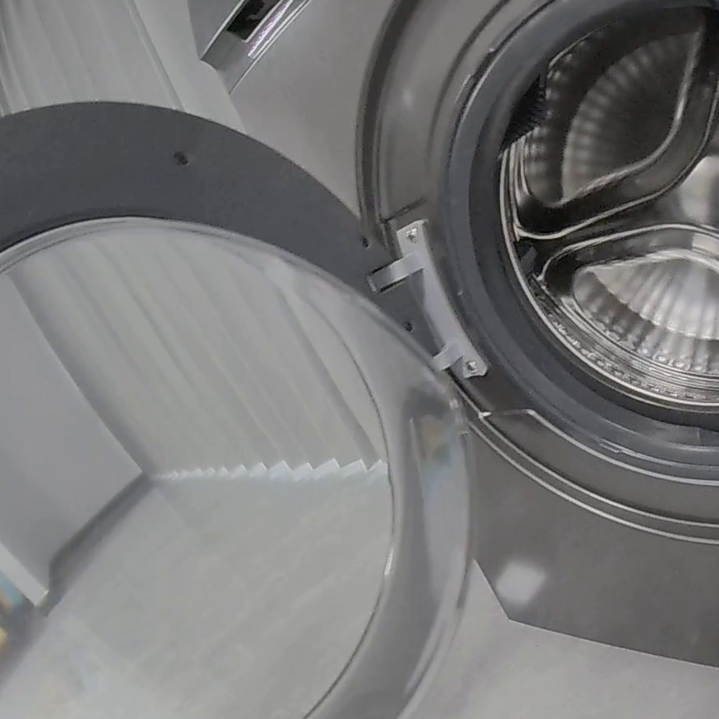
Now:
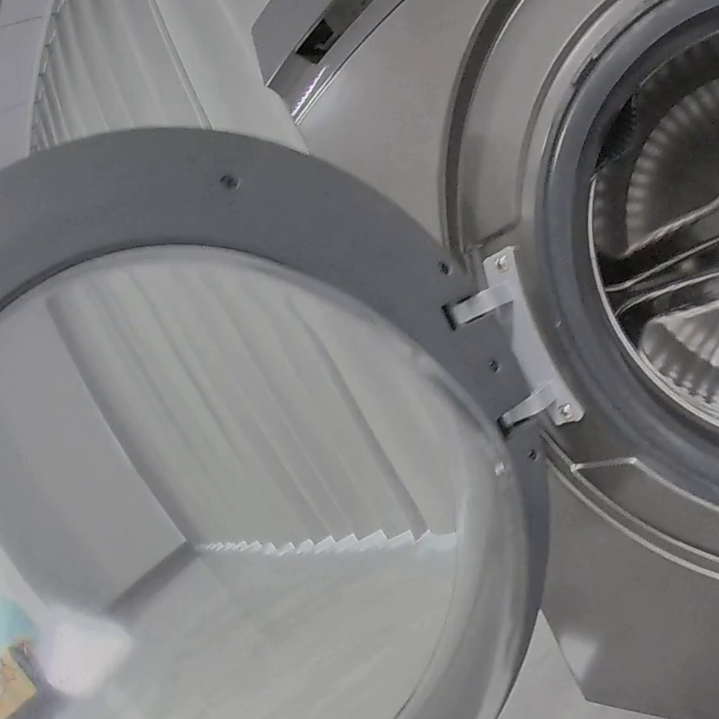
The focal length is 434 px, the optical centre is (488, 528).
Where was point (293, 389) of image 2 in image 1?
[244, 319]
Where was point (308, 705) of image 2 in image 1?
[265, 624]
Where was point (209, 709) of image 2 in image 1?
[173, 636]
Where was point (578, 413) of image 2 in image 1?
[483, 368]
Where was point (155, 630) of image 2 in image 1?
[115, 562]
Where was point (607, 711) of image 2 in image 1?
[527, 629]
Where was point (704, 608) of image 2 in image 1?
[596, 543]
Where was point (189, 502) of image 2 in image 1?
[143, 432]
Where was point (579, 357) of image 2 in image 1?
[478, 324]
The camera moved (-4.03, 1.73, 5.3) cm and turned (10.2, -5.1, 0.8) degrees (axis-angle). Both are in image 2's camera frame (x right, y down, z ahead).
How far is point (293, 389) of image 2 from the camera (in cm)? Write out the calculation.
Match in image 1: (244, 319)
Lens distortion: too large to triangulate
Depth ≈ 117.4 cm
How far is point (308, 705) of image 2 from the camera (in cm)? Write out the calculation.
Match in image 1: (265, 624)
Lens distortion: too large to triangulate
Depth ≈ 85.1 cm
